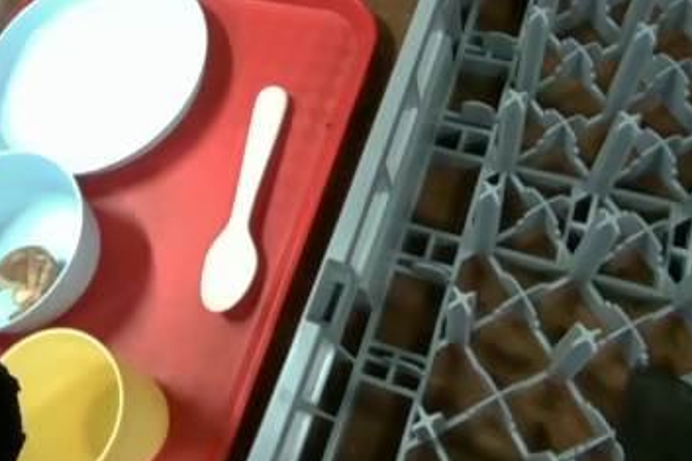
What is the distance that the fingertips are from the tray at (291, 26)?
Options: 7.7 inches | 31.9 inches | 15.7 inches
15.7 inches
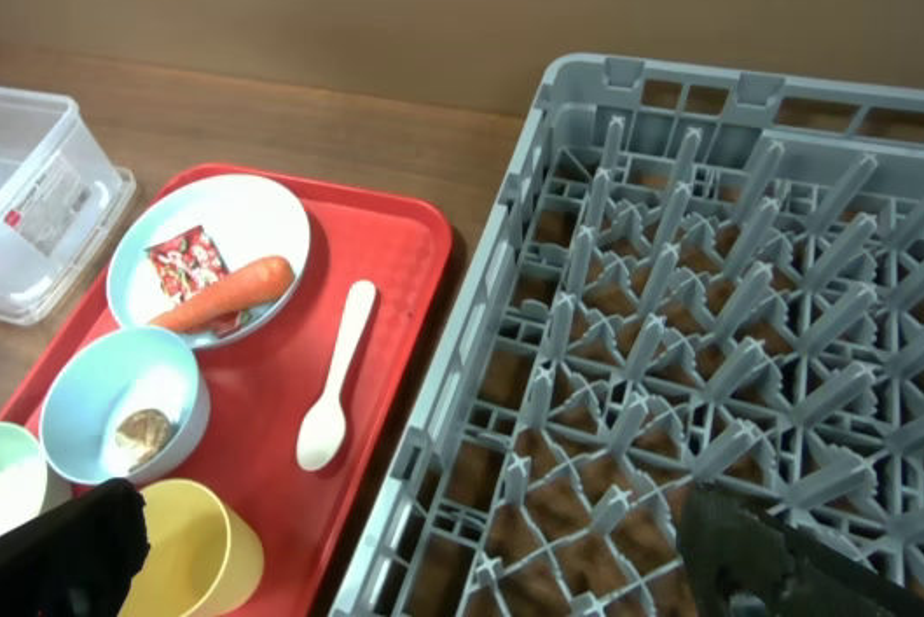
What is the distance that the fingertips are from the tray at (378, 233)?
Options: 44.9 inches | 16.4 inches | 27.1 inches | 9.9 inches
16.4 inches
